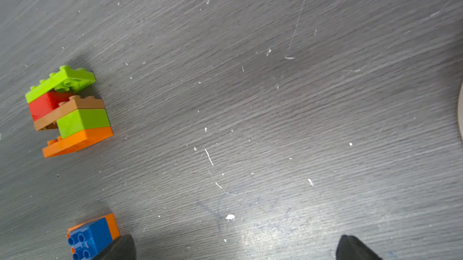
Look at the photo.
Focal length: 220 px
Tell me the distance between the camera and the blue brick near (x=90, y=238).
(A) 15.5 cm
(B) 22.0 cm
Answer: B
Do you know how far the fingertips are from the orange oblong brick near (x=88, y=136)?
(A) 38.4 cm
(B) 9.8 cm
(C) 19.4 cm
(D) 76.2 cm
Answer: C
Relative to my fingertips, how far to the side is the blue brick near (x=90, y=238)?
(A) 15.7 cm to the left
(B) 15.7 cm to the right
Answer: A
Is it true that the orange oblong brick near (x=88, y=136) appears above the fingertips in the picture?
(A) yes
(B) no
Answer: A
